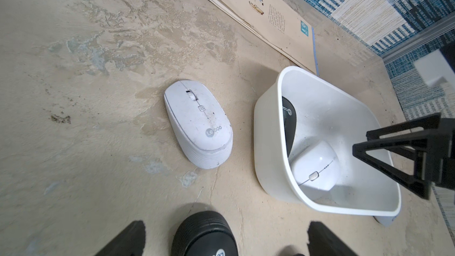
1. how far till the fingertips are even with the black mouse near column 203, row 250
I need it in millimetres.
~26 mm.
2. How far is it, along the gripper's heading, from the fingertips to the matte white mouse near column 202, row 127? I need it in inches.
~3.9 in.
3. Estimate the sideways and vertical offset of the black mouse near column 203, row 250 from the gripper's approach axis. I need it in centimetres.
Left by 2.1 cm, then down by 6.0 cm.
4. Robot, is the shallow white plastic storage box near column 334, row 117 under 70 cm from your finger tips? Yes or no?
Yes.
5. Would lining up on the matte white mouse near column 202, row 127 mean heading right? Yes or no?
No.
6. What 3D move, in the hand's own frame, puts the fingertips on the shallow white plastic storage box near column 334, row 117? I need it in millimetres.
Right by 191 mm, then down by 43 mm, then forward by 237 mm.
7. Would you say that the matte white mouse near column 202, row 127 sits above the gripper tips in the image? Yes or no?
Yes.
